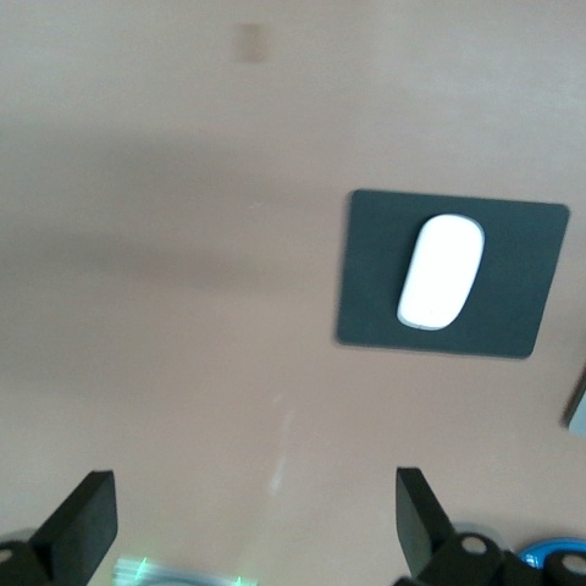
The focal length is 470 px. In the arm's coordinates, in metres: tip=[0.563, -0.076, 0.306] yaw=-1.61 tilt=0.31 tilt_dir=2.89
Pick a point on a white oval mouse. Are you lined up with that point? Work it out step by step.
White oval mouse: pixel (451, 241)
Going straight down, the gripper lands at: (298, 238)
Offset right in the image ≈ 0.142 m
Offset up in the image ≈ 0.003 m
Image right, in the arm's axes = (cos(yaw), sin(yaw)) = (cos(-1.61), sin(-1.61)) = (-0.039, -0.999)
Image up, in the arm's axes = (-sin(yaw), cos(yaw)) = (0.999, -0.039)
Move = offset right × image right + offset up × image up = 0.142 × (-0.039, -0.999) + 0.003 × (0.999, -0.039) = (-0.003, -0.142) m
Goal = tip + move = (0.563, -0.076) + (-0.003, -0.142) = (0.560, -0.218) m
Distance to move = √((-0.003)² + (-0.142)²) = 0.142 m
Lined up (within 0.02 m)? 0.142 ≥ 0.02, so no
